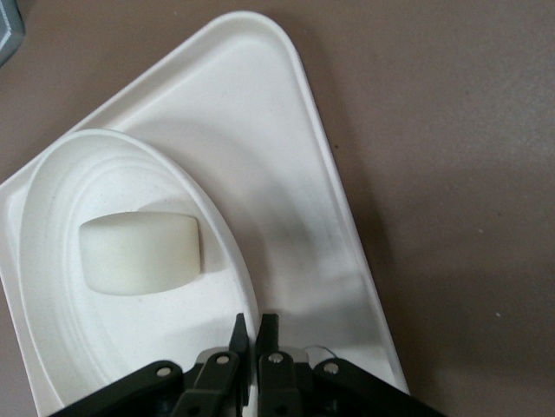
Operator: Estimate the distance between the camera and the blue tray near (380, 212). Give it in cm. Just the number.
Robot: Not visible.
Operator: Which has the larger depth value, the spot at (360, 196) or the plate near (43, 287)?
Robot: plate near (43, 287)
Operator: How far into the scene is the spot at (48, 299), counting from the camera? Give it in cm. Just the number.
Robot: 23.5
